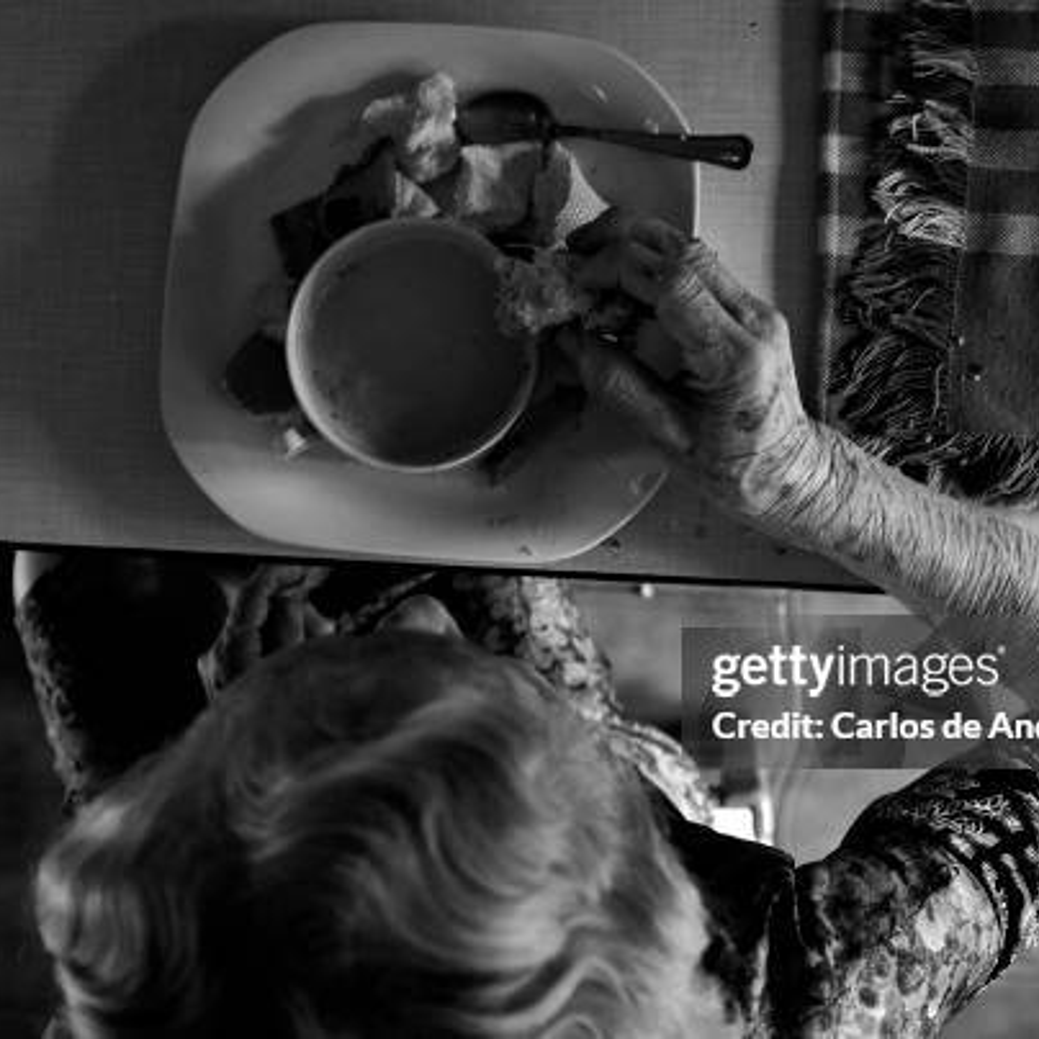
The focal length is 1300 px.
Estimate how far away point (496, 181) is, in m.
0.686
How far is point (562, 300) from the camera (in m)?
0.648
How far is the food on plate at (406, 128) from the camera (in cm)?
67.8
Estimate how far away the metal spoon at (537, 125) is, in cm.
69.0
